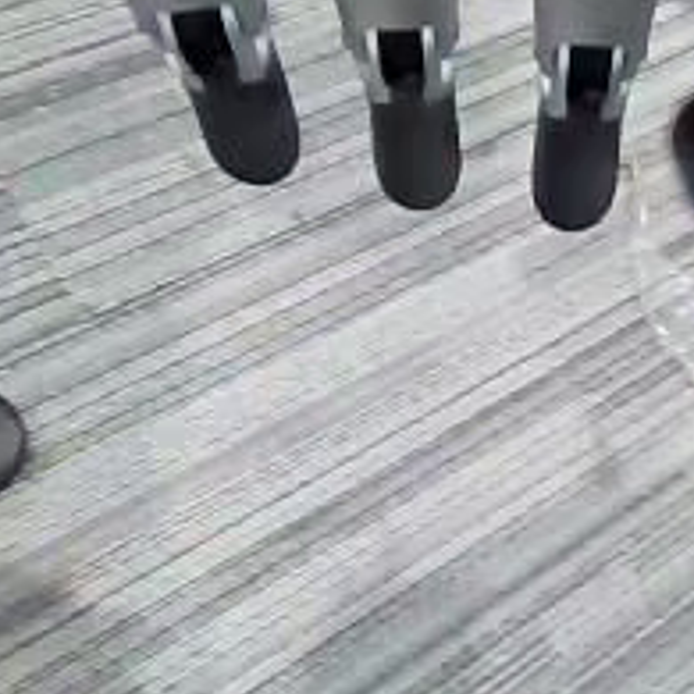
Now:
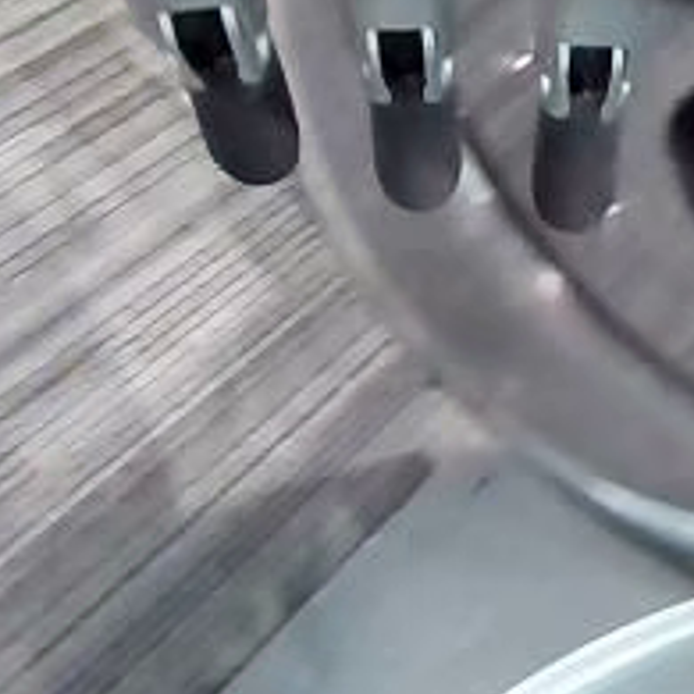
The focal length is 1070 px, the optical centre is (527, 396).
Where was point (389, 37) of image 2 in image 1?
on the gripper
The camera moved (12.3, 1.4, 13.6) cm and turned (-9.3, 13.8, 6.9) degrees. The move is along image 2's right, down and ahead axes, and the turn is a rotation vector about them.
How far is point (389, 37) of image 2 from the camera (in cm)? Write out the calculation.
Same point in image 1: it moves with the camera, so can't triangulate
Depth by eye ~ 13.5 cm
